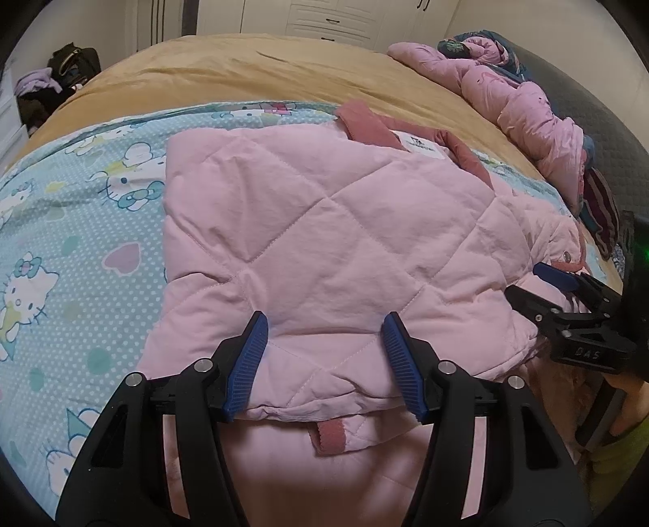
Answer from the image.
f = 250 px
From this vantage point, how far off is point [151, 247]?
6.2 in or so.
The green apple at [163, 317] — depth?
I'd need a view that shows the green apple, and this one doesn't.
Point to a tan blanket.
[243, 69]
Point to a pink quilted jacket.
[325, 211]
